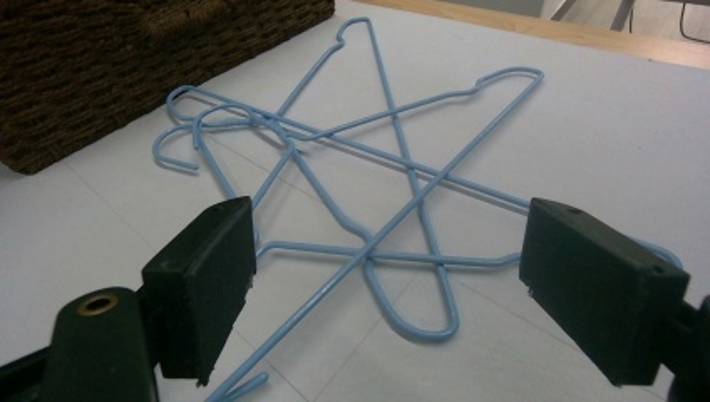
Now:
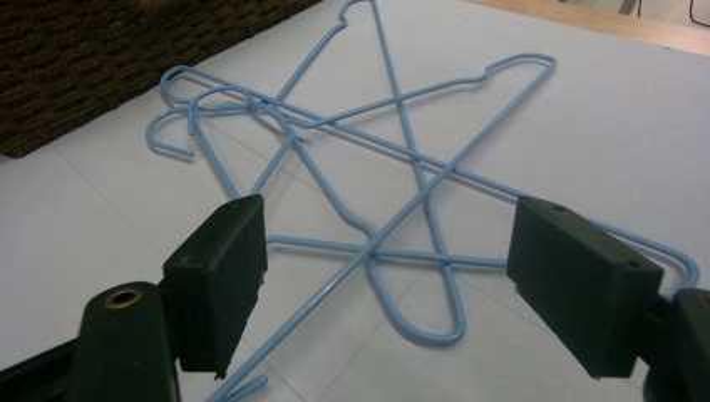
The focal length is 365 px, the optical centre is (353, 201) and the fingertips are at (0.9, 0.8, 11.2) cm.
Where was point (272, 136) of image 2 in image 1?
[272, 149]
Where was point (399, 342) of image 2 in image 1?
[395, 340]
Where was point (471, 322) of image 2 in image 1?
[464, 319]
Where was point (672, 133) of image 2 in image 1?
[656, 139]
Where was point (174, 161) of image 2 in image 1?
[180, 174]
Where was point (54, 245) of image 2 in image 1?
[64, 255]
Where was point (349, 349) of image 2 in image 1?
[346, 346]
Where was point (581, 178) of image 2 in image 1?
[570, 182]
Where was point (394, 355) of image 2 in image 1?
[390, 352]
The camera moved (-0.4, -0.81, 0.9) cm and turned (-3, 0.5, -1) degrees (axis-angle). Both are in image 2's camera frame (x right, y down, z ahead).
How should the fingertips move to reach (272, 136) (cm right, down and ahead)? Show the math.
Same point in image 1: (272, 149)
Lens distortion: small
With the camera's turn undone = (272, 149) rotated by (3, -0.5, 1) degrees = (269, 128)
Disparity in y = 128 - 136 = -8 px, too small to triangulate
Depth: about 27.2 cm
Right of the camera = (x - centre x) * depth / focal length = (272 - 353) * 27.2 / 365 = -6.0 cm
Down from the camera = (y - centre y) * depth / focal length = (136 - 201) * 27.2 / 365 = -4.8 cm
Offset = (right, down, depth) - fingertips = (-6.0, -4.8, 27.2) - (0.9, 0.8, 11.2) = (-6.9, -5.6, 16.0) cm
Between the fingers? no
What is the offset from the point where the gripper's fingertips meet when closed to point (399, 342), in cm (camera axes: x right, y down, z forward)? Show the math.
Same point in image 1: (395, 340)
Lens distortion: small
With the camera's turn undone = (395, 340) rotated by (3, -0.5, 1) degrees = (389, 319)
Disparity in y = 319 - 342 = -23 px
Pixels from centre = 319 - 201 = 118 px
Depth = (focal length * move down - pixels from centre * move ahead) / disparity = (365 * (-0.81) - 118 * 0.9) / (-23) = (-295.65 - 106.2) / (-23) = -401.85 / (-23) = 17.5 cm
Right of the camera = (x - centre x) * depth / focal length = (399 - 353) * 17.5 / 365 = 2.2 cm
Down from the camera = (y - centre y) * depth / focal length = (342 - 201) * 17.5 / 365 = 6.8 cm
Offset = (right, down, depth) - fingertips = (2.2, 6.8, 17.5) - (0.9, 0.8, 11.2) = (1.3, 6.0, 6.3) cm
Between the fingers? no
